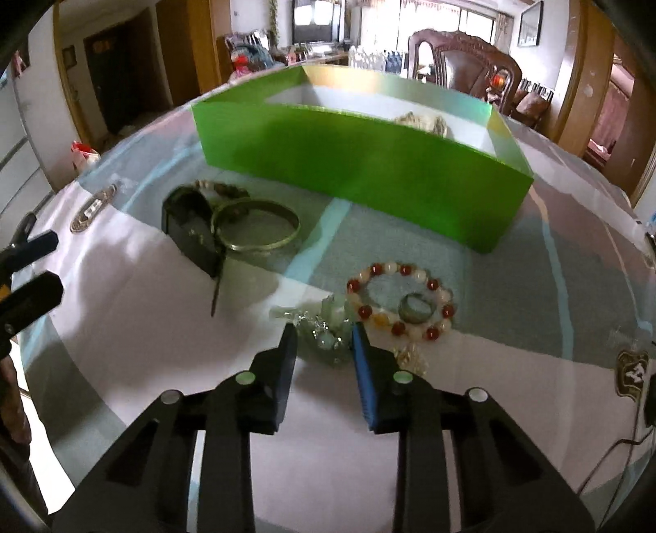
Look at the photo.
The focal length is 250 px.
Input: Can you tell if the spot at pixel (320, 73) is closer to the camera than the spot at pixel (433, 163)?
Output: No
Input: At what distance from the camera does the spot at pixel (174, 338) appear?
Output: Approx. 125 mm
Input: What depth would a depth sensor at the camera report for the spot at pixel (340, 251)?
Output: Approx. 163 mm
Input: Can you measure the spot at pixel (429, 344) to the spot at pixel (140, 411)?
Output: Approx. 168 mm
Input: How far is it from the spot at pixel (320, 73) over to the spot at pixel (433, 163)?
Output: Approx. 266 mm
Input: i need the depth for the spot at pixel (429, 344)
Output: Approx. 125 mm
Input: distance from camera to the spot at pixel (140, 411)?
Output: Approx. 95 mm
